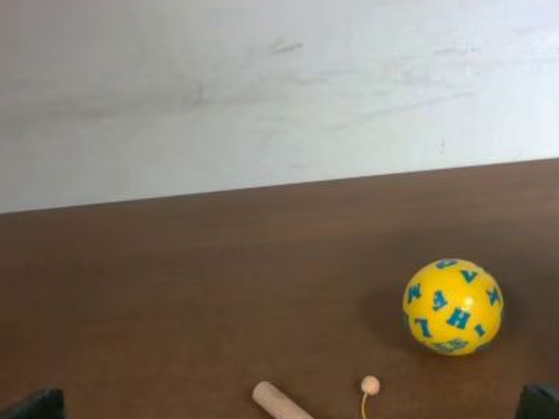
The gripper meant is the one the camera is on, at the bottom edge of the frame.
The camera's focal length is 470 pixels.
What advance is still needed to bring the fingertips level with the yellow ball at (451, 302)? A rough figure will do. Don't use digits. one hundred ninety-four millimetres
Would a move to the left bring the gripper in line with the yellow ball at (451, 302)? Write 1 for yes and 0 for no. 0
